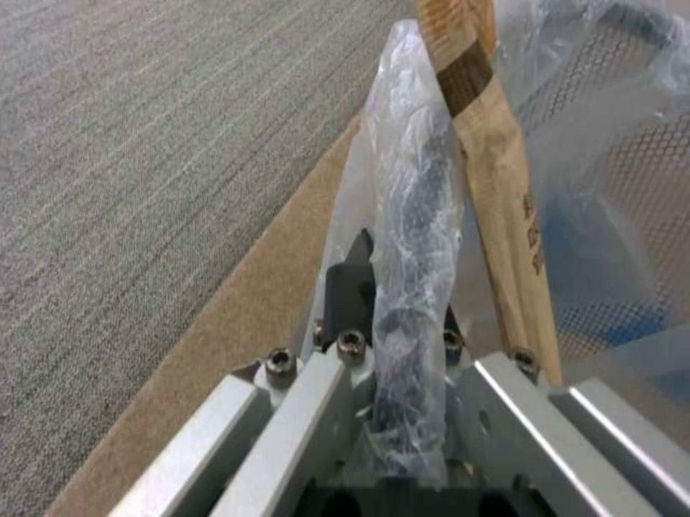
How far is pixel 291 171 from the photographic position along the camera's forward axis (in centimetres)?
56.1

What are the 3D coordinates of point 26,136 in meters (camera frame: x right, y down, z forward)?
(-0.507, -0.147, 0.553)

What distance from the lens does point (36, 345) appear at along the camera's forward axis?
1.283 ft

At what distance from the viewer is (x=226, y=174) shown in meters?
0.55

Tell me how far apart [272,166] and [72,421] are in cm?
35.7

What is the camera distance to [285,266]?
468 millimetres

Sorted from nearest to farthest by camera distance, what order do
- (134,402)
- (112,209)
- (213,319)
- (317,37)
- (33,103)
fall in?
(134,402) < (213,319) < (112,209) < (33,103) < (317,37)

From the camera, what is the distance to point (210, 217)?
50.3 cm

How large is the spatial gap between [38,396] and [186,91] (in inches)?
17.55

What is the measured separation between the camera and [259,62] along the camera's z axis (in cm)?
71.8

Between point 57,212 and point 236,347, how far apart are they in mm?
315

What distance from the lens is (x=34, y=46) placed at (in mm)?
675

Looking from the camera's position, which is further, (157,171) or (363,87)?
(363,87)

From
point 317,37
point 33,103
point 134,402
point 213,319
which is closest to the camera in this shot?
point 134,402

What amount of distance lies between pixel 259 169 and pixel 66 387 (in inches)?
12.88

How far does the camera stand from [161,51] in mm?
709

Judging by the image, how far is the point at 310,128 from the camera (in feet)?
2.03

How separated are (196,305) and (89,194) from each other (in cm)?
23.4

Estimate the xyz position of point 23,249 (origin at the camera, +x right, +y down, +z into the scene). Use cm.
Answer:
(-42.0, -0.9, 45.2)

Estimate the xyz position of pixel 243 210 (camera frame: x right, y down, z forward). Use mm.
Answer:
(-148, -53, 513)

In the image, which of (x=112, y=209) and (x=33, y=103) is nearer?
(x=112, y=209)

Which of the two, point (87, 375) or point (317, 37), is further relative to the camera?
point (317, 37)

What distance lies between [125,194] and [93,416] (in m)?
0.26
